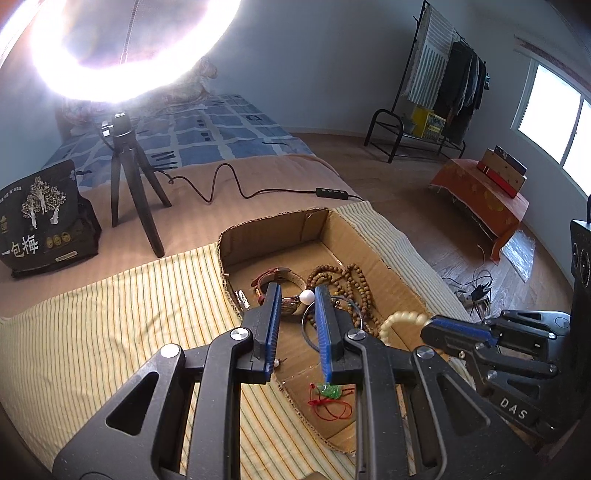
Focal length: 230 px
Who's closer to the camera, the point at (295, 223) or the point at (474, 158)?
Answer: the point at (295, 223)
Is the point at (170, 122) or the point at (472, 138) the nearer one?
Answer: the point at (170, 122)
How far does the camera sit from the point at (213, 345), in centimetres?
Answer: 7.1 cm
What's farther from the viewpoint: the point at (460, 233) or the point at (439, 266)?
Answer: the point at (460, 233)
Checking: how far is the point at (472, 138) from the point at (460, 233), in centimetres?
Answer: 188.3 cm
